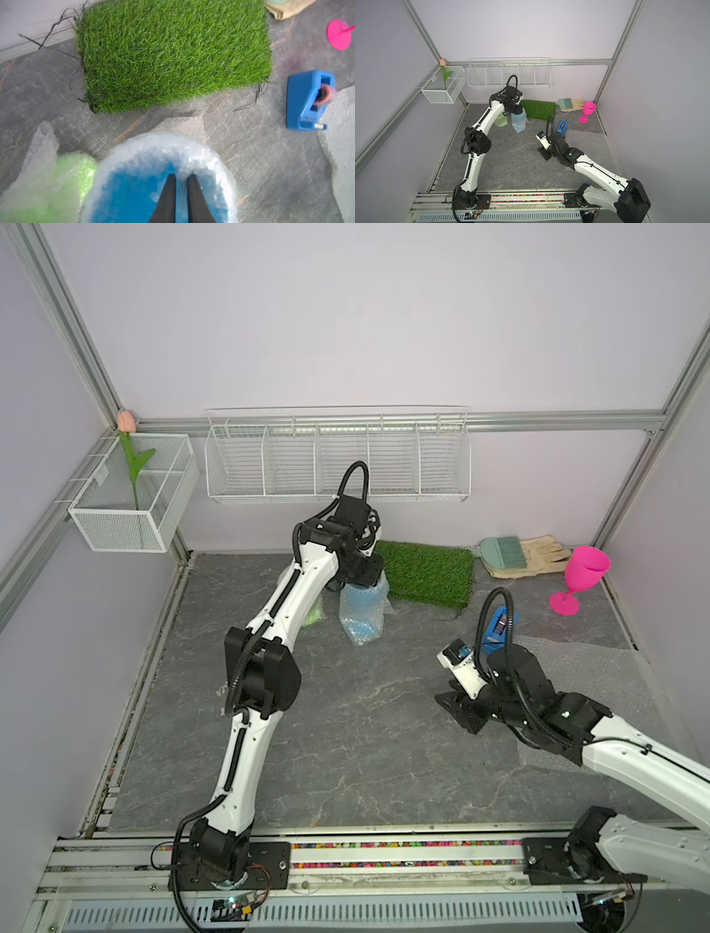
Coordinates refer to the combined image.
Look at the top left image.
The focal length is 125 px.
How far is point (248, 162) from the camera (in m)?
0.265
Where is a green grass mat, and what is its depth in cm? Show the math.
Pixel: (172, 54)
Opposite edges: (82, 61), (268, 33)
Size in the image = √((268 − 82)² + (61 − 33)²) = 188 px
Real size ≈ 32.5 cm
Depth = focal length × real size ÷ size in the image = 125 × 32.5 ÷ 188 = 21.6 cm
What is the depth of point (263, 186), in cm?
26.7
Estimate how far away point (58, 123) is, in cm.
21.9
